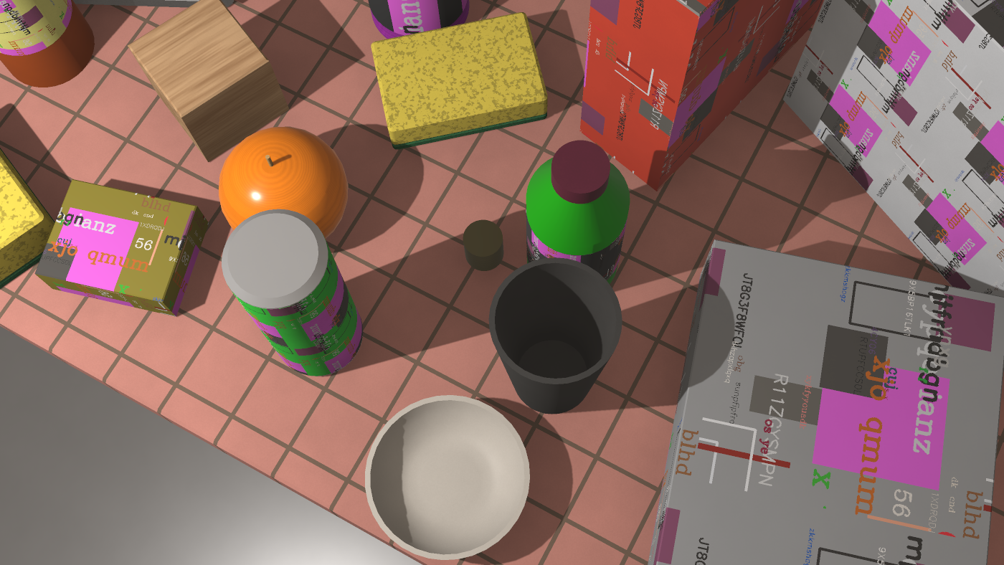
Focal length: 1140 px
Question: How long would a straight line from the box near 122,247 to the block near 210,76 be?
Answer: 4.5 inches

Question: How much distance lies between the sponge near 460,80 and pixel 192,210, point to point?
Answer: 7.2 inches

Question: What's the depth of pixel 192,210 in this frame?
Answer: 27.2 inches

